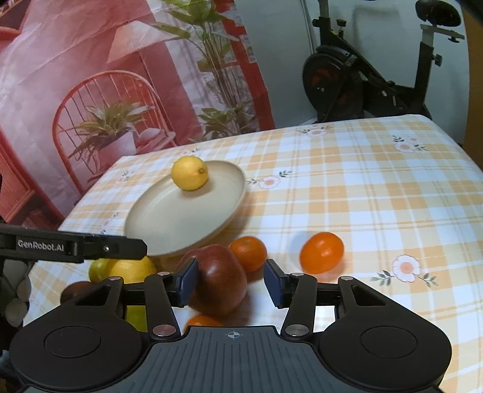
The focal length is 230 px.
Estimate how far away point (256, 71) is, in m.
0.888
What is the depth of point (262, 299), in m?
0.198
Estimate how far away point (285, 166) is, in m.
0.340
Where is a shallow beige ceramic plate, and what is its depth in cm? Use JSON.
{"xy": [173, 220], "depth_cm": 32.7}
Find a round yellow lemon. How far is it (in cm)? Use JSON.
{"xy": [188, 171], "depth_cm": 33.1}
